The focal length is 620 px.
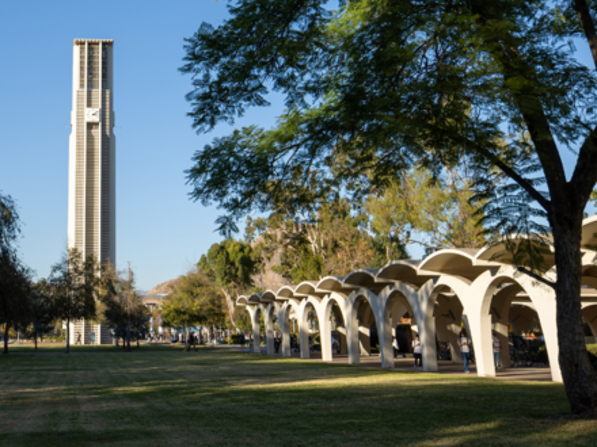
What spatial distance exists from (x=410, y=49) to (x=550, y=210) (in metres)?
3.61

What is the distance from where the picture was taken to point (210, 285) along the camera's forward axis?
219ft

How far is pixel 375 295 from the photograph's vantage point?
982 inches

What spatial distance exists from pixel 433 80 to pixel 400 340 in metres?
29.3

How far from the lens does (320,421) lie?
409 inches

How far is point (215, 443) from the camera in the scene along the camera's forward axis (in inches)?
341

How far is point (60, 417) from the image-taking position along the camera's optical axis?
38.4 ft

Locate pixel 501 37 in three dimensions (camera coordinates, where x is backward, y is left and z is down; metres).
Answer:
(-8.78, -2.93, -2.69)

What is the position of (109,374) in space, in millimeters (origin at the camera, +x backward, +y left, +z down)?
(-23816, 7150, 5729)

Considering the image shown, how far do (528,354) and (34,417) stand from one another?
19.0 meters

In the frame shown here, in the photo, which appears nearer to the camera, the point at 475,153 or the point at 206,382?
the point at 475,153

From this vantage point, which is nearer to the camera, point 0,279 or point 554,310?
point 554,310

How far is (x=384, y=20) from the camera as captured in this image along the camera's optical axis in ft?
30.6

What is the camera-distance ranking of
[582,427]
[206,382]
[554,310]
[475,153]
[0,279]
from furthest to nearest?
1. [0,279]
2. [206,382]
3. [554,310]
4. [475,153]
5. [582,427]

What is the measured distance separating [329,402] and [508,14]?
8.36m

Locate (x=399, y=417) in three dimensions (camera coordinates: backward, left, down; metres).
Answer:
(-10.60, -1.75, 3.36)

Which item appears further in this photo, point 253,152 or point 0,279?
point 0,279

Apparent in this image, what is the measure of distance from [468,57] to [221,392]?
10.8 metres

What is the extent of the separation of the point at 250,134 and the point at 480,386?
9.21 m

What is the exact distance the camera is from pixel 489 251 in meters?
17.2

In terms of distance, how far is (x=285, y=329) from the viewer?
35.5m

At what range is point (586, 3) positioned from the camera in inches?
403

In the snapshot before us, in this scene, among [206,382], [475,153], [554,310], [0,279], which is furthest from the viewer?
[0,279]
